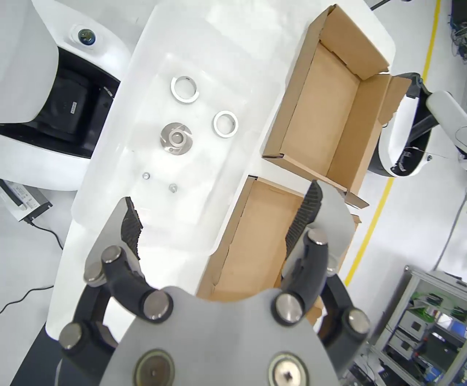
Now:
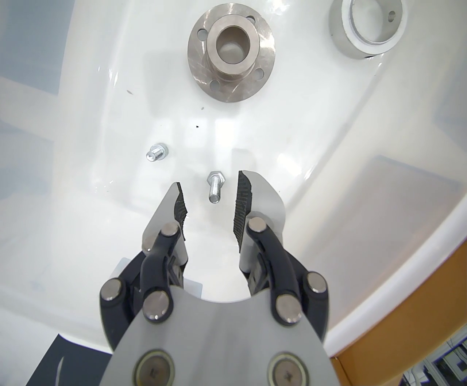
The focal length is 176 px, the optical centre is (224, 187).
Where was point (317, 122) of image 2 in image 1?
[212, 161]
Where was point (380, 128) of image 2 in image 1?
[239, 162]
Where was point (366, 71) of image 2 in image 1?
[228, 142]
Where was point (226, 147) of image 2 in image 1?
[175, 173]
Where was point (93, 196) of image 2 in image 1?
[104, 201]
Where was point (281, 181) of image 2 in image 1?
[202, 186]
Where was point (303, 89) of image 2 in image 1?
[205, 149]
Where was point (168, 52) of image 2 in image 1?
[150, 136]
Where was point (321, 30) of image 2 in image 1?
[208, 129]
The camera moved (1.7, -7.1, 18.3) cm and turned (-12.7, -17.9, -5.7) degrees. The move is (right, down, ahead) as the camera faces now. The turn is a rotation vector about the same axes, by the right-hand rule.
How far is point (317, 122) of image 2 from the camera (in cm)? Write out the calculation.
Same point in image 1: (212, 161)
Lens distortion: small
Corrected for the turn = (212, 161) rotated by (12.7, 17.9, 5.7) degrees = (274, 119)
Parallax in x = 274 - 317 = -43 px
Pixels from centre = 274 - 224 = 50 px
Depth = (focal length × move right - pixels from centre × move ahead) / parallax = (176 × 1.7 - 50 × 18.3) / (-43) = (299.2 - 915) / (-43) = -615.8 / (-43) = 14.3 cm
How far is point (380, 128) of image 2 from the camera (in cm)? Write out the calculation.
Same point in image 1: (239, 162)
Lens distortion: too large to triangulate
Depth by eye ≈ 13.5 cm
